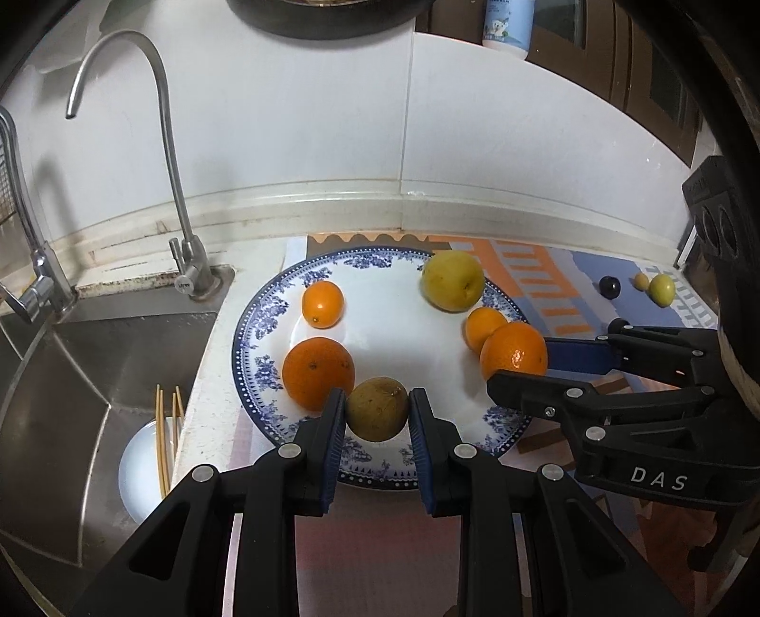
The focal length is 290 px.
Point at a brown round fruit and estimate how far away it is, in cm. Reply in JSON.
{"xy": [378, 403], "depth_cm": 10.5}
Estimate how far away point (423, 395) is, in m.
0.111
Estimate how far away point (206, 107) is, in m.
0.213
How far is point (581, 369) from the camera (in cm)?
13.4
